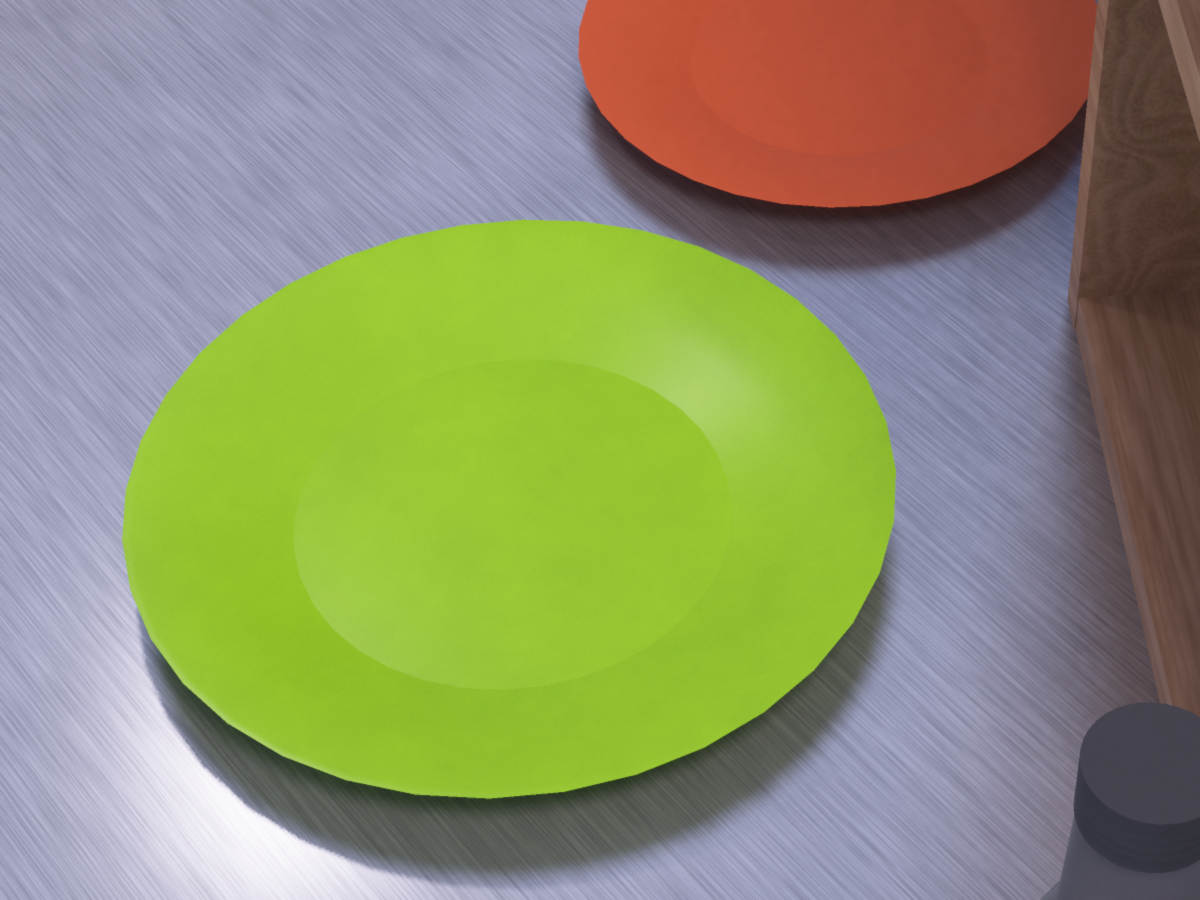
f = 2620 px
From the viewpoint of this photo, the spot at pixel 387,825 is 80.4 cm away.
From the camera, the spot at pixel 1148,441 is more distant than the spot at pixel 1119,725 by 34.3 cm.
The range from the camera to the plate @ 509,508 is 88.4 cm.
